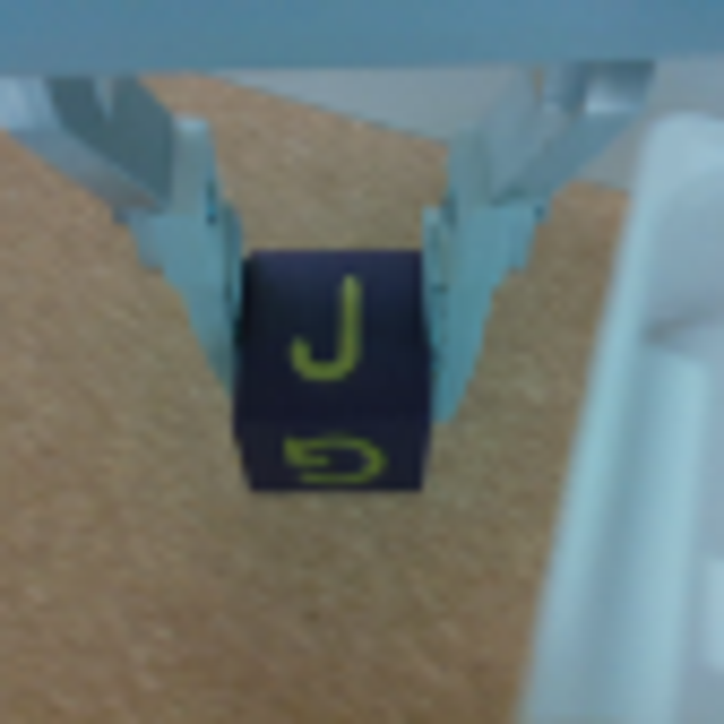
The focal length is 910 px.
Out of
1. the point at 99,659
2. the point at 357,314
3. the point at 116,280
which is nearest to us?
the point at 357,314

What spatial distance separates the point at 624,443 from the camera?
418 mm

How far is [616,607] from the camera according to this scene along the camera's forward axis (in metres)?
0.37

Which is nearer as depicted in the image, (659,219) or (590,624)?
(590,624)

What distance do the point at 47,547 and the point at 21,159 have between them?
0.24 m

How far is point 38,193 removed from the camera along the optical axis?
496 millimetres

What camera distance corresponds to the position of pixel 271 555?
1.273 ft

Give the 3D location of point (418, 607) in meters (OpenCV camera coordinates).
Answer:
(0.020, 0.103, 0.381)

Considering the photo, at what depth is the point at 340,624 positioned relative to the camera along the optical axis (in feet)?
1.23

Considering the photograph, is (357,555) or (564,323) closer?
(357,555)

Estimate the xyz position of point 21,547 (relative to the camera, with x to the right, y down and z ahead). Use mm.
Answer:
(-145, 76, 379)

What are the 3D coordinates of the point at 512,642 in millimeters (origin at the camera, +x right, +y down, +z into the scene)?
(59, 115, 376)

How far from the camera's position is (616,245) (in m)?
0.52

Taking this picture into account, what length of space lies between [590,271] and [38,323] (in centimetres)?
29.3

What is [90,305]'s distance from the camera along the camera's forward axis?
45.5 centimetres

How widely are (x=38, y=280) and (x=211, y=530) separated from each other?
16.5 centimetres

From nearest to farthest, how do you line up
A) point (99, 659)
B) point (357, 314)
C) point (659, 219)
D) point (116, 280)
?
1. point (357, 314)
2. point (99, 659)
3. point (659, 219)
4. point (116, 280)

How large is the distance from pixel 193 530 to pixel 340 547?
64 mm

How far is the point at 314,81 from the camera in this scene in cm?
56.0

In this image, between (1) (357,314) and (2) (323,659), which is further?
(2) (323,659)

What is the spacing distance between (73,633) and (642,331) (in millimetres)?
301

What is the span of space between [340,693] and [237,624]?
50mm

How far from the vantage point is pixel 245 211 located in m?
0.51
